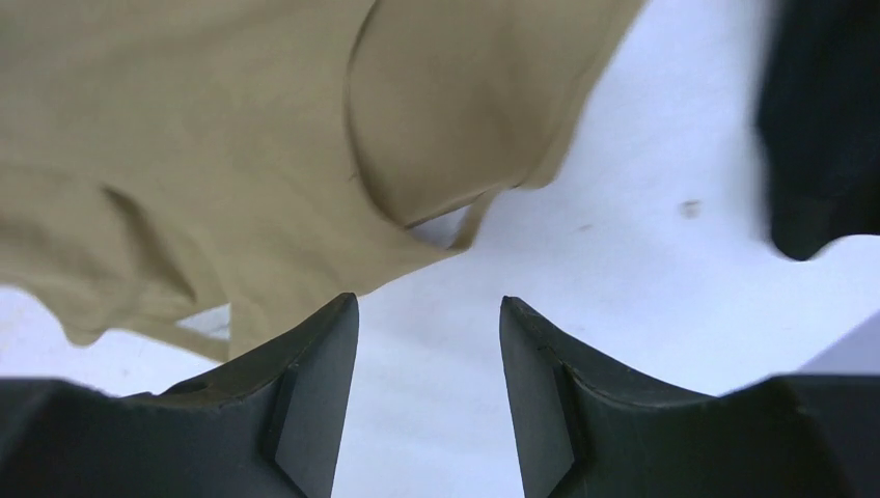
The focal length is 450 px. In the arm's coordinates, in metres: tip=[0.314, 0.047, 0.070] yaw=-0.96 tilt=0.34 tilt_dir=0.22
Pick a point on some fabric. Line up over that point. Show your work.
Fabric: pixel (240, 134)
Going straight down, the gripper lands at: (410, 217)
Gap right in the image ≈ -0.064 m
Gap up in the image ≈ 0.041 m
Image right, in the arm's axes = (cos(yaw), sin(yaw)) = (cos(-0.96), sin(-0.96)) = (0.574, -0.819)
Image up, in the arm's axes = (-sin(yaw), cos(yaw)) = (0.819, 0.574)
Move = gap right × image right + gap up × image up = -0.064 × (0.574, -0.819) + 0.041 × (0.819, 0.574) = (-0.003, 0.076) m
Target = tip + move = (0.314, 0.047) + (-0.003, 0.076) = (0.311, 0.123) m
Distance to move = √((-0.003)² + 0.076²) = 0.076 m
Lined up before the move (within 0.02 m)? 0.076 ≥ 0.02, so no
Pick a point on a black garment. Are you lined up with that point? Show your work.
Black garment: pixel (820, 92)
Going straight down, the gripper lands at: (410, 217)
Gap right in the image ≈ 0.162 m
Gap up in the image ≈ 0.055 m
Image right, in the arm's axes = (cos(yaw), sin(yaw)) = (cos(-0.96), sin(-0.96)) = (0.574, -0.819)
Image up, in the arm's axes = (-sin(yaw), cos(yaw)) = (0.819, 0.574)
Move = gap right × image right + gap up × image up = 0.162 × (0.574, -0.819) + 0.055 × (0.819, 0.574) = (0.138, -0.101) m
Target = tip + move = (0.314, 0.047) + (0.138, -0.101) = (0.452, -0.054) m
Distance to move = √(0.138² + (-0.101)²) = 0.171 m
Lined up (within 0.02 m)? 0.171 ≥ 0.02, so no
